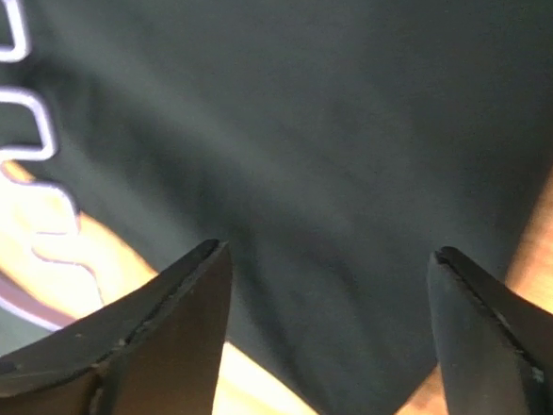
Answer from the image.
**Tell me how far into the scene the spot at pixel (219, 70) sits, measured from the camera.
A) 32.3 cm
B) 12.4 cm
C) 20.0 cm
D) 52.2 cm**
C

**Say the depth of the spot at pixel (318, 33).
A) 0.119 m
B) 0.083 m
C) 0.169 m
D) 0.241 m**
C

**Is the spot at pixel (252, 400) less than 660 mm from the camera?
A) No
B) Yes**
B

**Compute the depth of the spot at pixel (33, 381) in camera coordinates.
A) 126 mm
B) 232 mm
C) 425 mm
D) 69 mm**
D

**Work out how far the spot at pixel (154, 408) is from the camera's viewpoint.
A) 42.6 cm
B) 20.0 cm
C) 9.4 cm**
C

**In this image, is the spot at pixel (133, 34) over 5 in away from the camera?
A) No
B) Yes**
B

